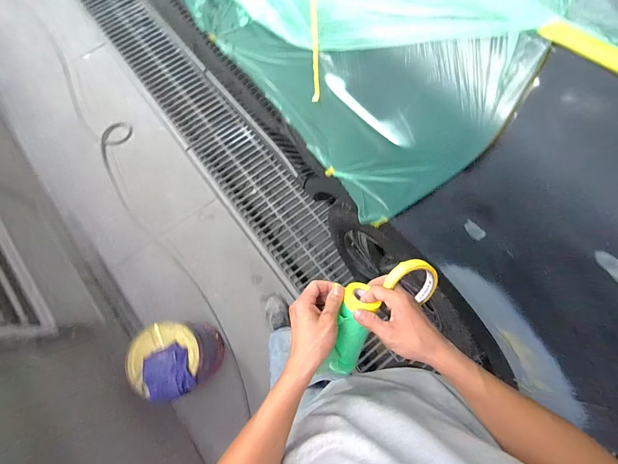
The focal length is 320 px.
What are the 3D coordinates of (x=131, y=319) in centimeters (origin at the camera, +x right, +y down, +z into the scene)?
(-83.2, 41.0, 148.9)

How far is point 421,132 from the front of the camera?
569 millimetres

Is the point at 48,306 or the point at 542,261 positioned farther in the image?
the point at 48,306

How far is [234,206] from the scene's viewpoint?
1.653 m

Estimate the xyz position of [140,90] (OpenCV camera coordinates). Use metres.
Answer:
(-0.968, -0.814, 1.833)

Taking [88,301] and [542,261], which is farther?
[88,301]

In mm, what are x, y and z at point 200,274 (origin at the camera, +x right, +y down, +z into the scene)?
(-527, 206, 1539)

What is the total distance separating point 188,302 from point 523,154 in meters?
1.436

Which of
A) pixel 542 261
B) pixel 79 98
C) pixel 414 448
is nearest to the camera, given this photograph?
pixel 414 448

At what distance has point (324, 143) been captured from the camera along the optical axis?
0.819m

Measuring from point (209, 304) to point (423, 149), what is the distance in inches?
49.18

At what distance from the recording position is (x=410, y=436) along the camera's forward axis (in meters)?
0.356

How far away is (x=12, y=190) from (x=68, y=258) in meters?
0.315

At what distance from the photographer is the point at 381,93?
0.583m

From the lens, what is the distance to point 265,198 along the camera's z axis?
166.6cm

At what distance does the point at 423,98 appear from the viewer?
53.2cm

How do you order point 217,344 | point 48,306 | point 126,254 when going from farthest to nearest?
point 126,254, point 217,344, point 48,306

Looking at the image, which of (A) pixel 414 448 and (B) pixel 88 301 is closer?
(A) pixel 414 448

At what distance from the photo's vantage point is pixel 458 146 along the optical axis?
532mm

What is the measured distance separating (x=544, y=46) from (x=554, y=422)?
1.541 ft

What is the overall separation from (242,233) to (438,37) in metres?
1.281

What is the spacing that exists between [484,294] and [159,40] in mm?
2249

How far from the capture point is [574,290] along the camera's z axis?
0.520 meters
